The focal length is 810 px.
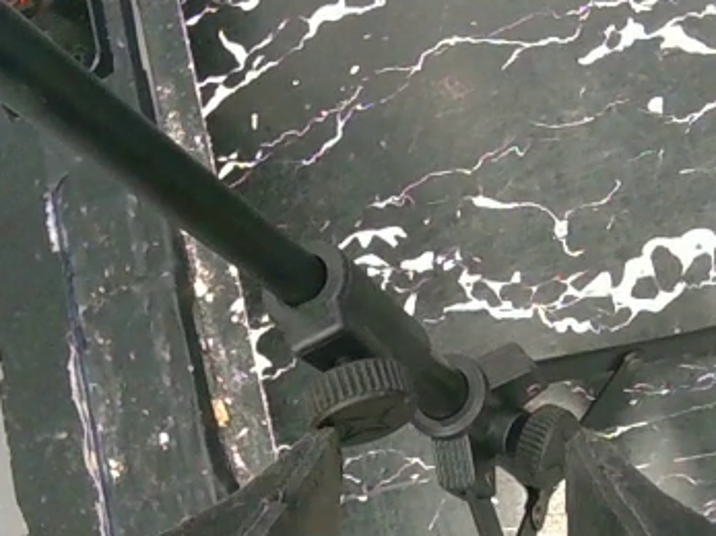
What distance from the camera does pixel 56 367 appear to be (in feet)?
1.39

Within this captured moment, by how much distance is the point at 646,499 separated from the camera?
0.10 m

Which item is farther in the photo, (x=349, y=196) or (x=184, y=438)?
(x=184, y=438)

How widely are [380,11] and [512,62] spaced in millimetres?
68

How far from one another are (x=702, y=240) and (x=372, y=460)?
0.518ft

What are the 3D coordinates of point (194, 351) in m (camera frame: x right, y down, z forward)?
(-0.076, 0.040, 0.394)

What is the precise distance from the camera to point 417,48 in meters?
0.35

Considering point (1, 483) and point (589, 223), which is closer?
point (589, 223)

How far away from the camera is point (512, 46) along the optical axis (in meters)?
0.33

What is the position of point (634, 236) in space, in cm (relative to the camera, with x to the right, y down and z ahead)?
(10.4, -1.2, 29.6)

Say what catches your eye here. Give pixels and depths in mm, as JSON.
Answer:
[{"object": "stand", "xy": [108, 120], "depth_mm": 124}]

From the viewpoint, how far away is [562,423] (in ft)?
0.67

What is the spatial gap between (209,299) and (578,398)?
0.641 feet

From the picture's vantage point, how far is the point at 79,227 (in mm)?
434

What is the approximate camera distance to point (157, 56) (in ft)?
1.41

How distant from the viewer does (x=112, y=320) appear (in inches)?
16.35

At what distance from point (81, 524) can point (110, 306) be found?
0.353ft
